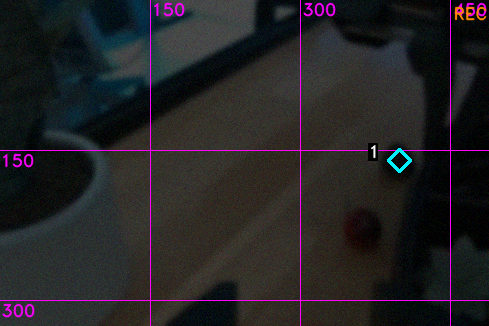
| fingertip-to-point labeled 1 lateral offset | Right 96mm |
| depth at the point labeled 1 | 355mm |
